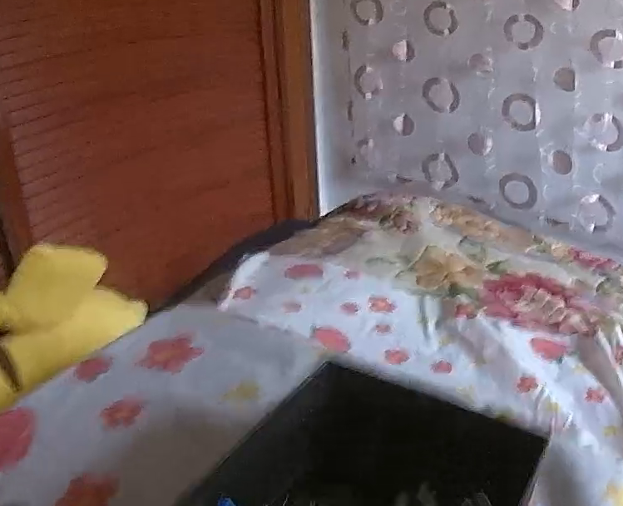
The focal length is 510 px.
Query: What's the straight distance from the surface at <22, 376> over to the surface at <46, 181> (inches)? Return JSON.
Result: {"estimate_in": 14.5}
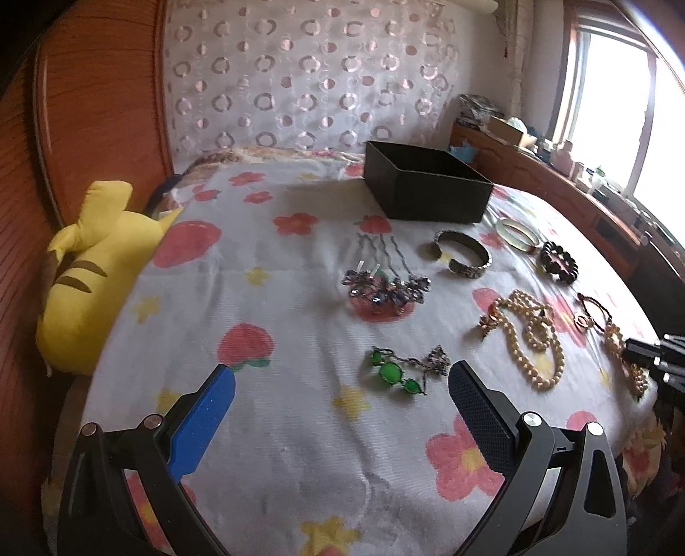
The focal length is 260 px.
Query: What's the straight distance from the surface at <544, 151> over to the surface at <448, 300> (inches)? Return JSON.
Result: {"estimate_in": 79.9}
